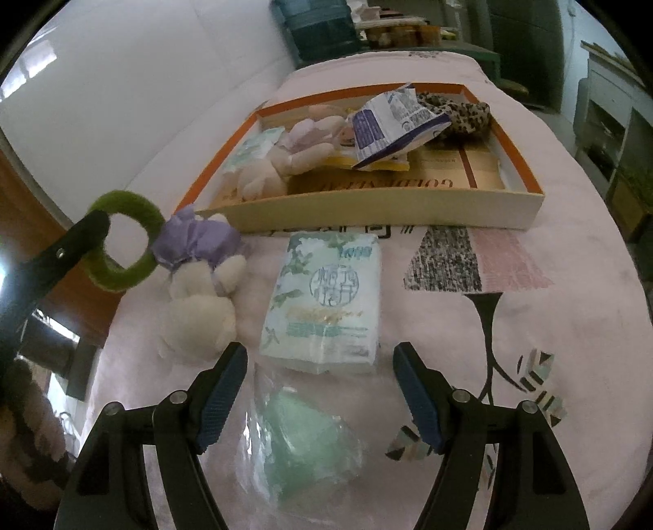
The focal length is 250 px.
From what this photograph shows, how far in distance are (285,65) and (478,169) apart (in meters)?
0.830

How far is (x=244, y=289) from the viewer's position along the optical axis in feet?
0.558

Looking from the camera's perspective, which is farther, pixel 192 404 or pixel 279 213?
pixel 279 213

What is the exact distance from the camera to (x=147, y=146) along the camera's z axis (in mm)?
247

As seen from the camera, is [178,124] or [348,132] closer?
[348,132]

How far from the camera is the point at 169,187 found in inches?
11.55

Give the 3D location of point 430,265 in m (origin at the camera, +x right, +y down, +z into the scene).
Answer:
(0.064, -0.008, 0.140)

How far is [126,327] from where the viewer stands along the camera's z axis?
191mm

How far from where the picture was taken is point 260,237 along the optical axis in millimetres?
192

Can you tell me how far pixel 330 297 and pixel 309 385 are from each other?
0.048 meters

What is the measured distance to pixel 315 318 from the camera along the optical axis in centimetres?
11.4

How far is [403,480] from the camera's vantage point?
8.4cm

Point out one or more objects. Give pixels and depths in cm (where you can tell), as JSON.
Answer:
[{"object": "ring", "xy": [123, 241]}, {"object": "cardboard tray", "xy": [388, 212], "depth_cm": 15.2}, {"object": "tissue pack", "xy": [327, 298], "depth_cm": 12.0}, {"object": "blue-white packet", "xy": [392, 122], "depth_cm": 15.2}]

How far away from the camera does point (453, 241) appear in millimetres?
143

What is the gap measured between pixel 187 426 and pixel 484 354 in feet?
0.434

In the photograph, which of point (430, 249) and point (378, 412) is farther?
point (430, 249)

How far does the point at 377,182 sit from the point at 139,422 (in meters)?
0.208

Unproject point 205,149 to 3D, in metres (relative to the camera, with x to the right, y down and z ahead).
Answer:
(-0.199, -0.220, 0.354)
